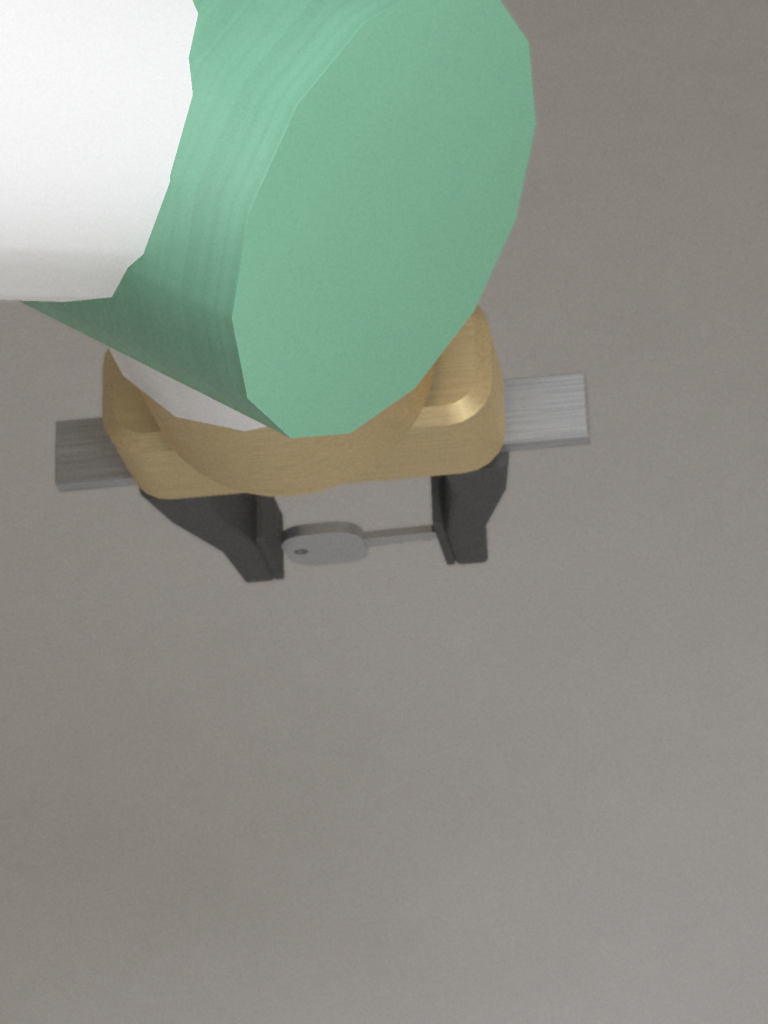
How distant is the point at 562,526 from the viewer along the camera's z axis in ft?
4.757

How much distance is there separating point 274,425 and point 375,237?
0.042 metres

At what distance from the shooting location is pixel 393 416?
703 millimetres

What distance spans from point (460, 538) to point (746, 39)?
43.25 inches

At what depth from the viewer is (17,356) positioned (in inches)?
60.83

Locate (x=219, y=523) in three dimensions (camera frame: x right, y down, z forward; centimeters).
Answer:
(-4.2, 0.3, 79.0)

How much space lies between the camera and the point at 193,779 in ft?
4.255

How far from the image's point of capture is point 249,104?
22.21 inches

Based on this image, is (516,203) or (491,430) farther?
(491,430)

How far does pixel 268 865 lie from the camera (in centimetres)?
125.7

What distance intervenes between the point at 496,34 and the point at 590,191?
1100mm

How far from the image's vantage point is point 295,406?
60.1cm

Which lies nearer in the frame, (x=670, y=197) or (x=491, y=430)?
(x=491, y=430)

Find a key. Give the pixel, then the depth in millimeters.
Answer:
[343,541], 828 millimeters

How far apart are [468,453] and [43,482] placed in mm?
745

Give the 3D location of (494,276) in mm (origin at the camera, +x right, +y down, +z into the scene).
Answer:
(59, -125, 1624)

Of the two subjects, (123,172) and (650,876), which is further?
(650,876)

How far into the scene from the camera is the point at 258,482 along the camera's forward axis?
0.708 m
